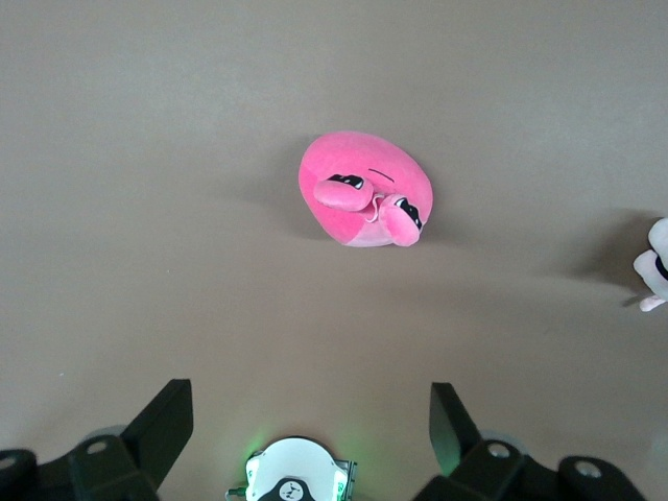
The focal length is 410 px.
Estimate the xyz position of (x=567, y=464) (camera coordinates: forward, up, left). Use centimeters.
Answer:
(9.9, -5.2, -5.7)

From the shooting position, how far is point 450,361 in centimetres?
67.2

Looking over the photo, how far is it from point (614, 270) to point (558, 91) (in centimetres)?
28.8

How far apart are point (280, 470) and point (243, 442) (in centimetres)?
8.6

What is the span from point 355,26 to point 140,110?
1.108 ft

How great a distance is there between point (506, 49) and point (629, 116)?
202mm

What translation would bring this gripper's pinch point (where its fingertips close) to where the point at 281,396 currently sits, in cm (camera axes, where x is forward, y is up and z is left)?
(53.8, -18.3, 8.6)

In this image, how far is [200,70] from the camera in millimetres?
583

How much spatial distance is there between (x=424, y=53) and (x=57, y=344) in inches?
30.11

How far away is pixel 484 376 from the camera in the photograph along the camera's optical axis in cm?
67.5

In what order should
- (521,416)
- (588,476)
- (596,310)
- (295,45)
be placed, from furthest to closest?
(521,416) → (596,310) → (295,45) → (588,476)

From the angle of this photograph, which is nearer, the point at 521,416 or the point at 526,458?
the point at 526,458

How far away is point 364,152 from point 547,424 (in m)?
0.565

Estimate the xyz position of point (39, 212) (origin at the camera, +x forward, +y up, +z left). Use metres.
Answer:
(0.646, 0.068, 0.480)

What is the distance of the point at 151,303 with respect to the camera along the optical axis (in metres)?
0.674

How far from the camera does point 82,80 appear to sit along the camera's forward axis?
595 millimetres

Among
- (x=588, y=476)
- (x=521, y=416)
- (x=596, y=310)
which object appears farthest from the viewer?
(x=521, y=416)

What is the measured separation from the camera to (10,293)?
68.3 cm

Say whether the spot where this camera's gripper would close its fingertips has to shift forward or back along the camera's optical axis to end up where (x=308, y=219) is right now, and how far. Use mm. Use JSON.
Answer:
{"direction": "forward", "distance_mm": 463}

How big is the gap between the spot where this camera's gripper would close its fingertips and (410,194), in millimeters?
366

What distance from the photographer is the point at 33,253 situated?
2.175ft

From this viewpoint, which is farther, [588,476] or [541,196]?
[541,196]

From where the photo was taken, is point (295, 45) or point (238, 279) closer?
point (295, 45)

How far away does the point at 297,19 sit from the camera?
562mm

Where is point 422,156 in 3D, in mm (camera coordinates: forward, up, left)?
(597, 146, -126)

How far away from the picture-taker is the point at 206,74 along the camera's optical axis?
23.01 inches

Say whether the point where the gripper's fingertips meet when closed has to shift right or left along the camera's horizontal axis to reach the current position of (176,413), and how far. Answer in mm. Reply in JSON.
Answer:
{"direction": "left", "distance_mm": 45}
